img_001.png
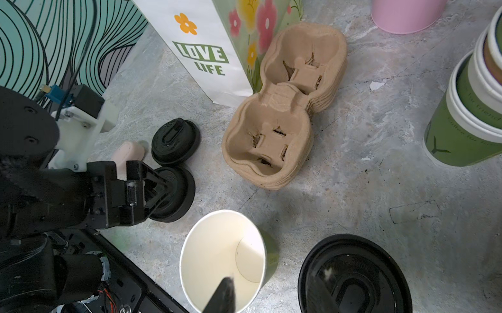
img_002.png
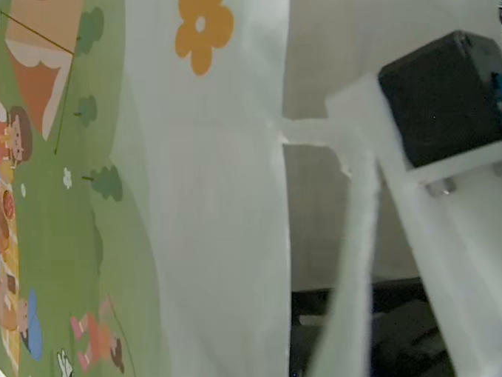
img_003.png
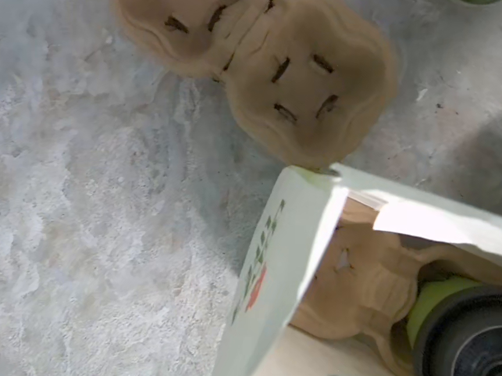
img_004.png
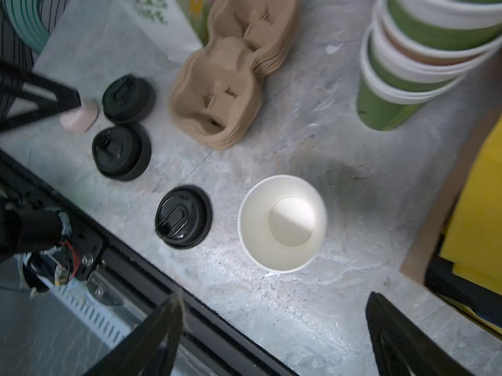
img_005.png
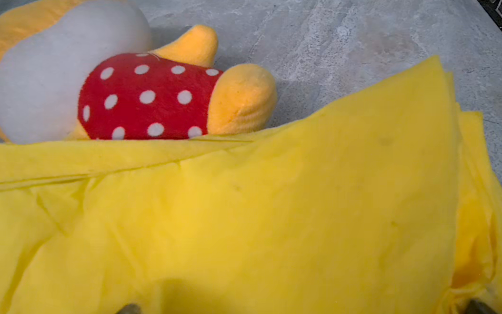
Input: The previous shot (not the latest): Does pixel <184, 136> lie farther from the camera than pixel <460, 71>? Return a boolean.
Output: true
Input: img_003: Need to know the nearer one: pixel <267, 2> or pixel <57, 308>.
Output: pixel <267, 2>
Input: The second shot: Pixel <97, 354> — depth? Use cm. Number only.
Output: 20.6
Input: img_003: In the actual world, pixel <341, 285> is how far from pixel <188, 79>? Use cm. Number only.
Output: 20.8
